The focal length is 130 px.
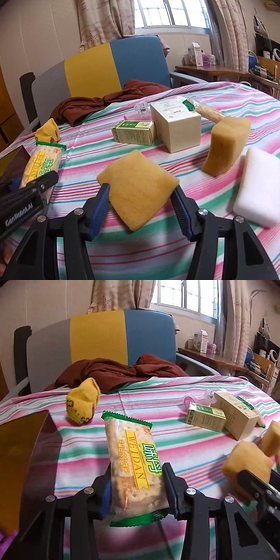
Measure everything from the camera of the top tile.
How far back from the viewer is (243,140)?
0.384 feet

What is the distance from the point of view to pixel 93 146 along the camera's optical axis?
0.24 metres

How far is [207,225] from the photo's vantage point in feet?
0.18

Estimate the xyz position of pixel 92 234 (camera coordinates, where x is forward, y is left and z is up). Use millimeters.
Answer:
(59, 28, -55)

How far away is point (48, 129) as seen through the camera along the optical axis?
258 millimetres

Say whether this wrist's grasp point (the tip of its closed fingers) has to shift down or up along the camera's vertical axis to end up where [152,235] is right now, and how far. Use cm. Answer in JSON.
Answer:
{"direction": "down", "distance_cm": 3.7}

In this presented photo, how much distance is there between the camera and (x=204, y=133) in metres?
0.21

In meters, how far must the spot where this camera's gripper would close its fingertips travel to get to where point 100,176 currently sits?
0.04

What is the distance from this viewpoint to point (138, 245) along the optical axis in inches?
3.46

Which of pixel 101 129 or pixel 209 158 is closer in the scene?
pixel 209 158

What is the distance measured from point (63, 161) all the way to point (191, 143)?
22.5 centimetres

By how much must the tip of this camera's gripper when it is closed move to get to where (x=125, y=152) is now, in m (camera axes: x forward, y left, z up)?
(0.085, 0.024, 0.027)

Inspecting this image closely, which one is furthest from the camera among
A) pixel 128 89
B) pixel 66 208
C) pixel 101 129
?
pixel 128 89

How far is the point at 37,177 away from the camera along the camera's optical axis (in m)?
0.13

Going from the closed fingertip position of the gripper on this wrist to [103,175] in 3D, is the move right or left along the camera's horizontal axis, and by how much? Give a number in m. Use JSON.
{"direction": "left", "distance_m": 0.038}

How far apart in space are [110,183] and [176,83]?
4.154 ft

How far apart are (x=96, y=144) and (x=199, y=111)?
194mm

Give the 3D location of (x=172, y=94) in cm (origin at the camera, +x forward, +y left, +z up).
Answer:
(39.2, -10.1, 14.6)

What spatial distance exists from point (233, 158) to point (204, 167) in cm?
3.9

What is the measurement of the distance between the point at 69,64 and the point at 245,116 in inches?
42.29

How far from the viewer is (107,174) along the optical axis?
0.409ft

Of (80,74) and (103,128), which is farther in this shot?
(80,74)

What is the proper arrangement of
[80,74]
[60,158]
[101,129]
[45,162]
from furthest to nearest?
[80,74] → [101,129] → [60,158] → [45,162]

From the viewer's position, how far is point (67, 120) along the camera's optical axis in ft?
1.19

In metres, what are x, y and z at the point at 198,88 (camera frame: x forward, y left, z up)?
(0.408, -0.206, 0.183)

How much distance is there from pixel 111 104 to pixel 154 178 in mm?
304

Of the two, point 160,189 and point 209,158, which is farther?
point 209,158
